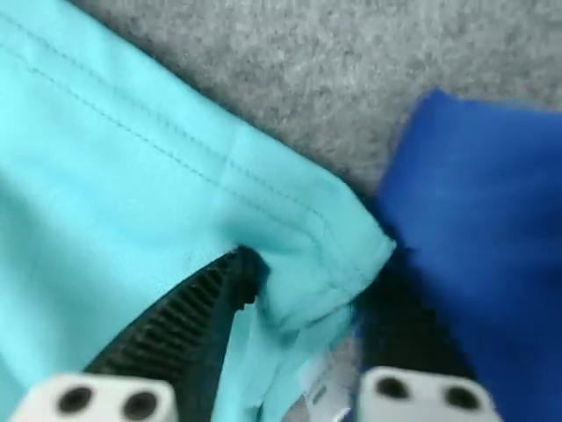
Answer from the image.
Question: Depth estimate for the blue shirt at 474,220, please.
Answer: 4.3 inches.

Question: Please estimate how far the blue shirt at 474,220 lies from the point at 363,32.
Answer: 2.3 inches.

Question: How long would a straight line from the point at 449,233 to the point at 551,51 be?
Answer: 2.1 inches.

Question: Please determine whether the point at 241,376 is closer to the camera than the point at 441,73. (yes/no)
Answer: No.

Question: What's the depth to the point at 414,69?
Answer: 4.1 inches.

